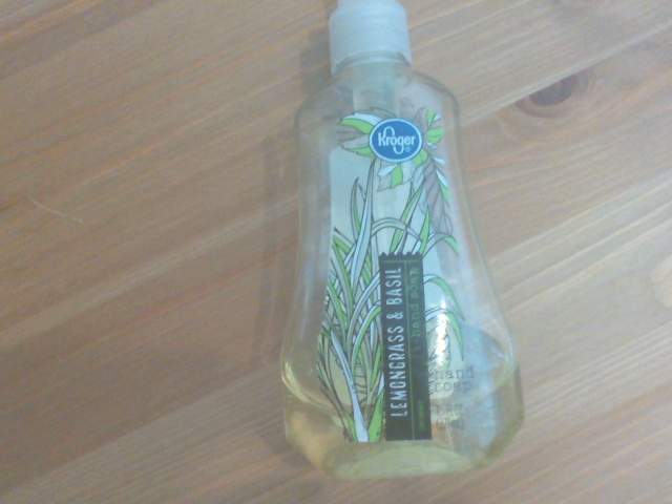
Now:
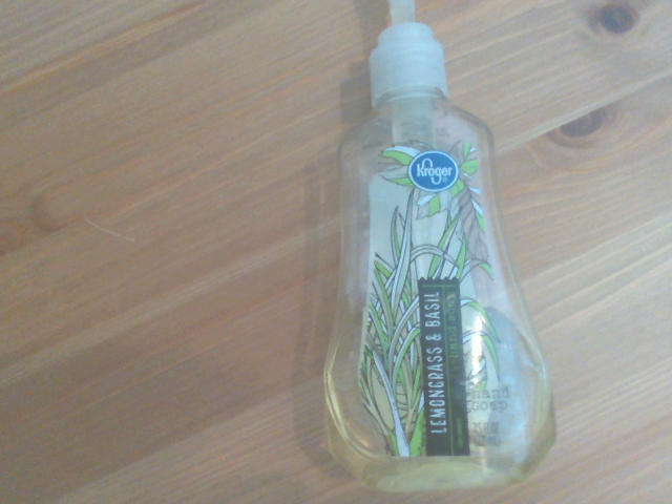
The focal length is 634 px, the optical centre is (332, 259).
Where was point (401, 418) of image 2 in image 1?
[360, 401]
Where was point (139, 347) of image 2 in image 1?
[89, 332]
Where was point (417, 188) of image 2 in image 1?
[378, 158]
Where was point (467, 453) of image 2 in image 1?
[429, 437]
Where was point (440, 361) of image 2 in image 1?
[401, 341]
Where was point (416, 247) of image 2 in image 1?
[377, 220]
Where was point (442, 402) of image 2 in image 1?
[403, 384]
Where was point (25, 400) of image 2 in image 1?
out of view
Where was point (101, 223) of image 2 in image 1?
[47, 202]
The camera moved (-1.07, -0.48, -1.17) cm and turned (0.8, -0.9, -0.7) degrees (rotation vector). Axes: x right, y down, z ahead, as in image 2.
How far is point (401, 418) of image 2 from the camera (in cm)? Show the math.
Same point in image 1: (360, 401)
Lens distortion: small
Corrected for the turn = (360, 401) rotated by (-0.8, 0.9, 0.7) degrees = (368, 411)
Disparity in x = 368 − 401 = -33 px
Pixels from centre = 368 − 332 = 36 px
Depth = (focal length × move right − pixels from centre × move ahead) / disparity = (634 × (-1.07) − 36 × (-1.17)) / (-33) = (-678.38 − (-42.12)) / (-33) = -636.26 / (-33) = 19.3 cm
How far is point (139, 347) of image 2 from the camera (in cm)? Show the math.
Same point in image 1: (89, 332)
Lens distortion: small
Corrected for the turn = (89, 332) rotated by (-0.8, 0.9, 0.7) degrees = (99, 338)
Disparity in x = 99 − 139 = -40 px
Pixels from centre = 99 − 332 = -233 px
Depth = (focal length × move right − pixels from centre × move ahead) / disparity = (634 × (-1.07) − (-233) × (-1.17)) / (-40) = (-678.38 − 272.61) / (-40) = -950.99 / (-40) = 23.8 cm
